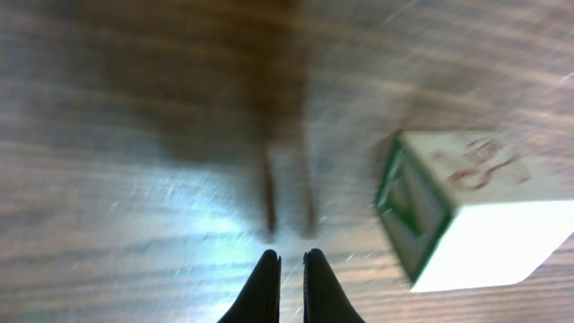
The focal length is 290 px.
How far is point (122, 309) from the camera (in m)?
0.116
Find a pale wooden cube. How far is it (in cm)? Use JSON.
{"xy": [475, 210], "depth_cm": 6.1}
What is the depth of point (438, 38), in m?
0.064
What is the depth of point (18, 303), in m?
0.107
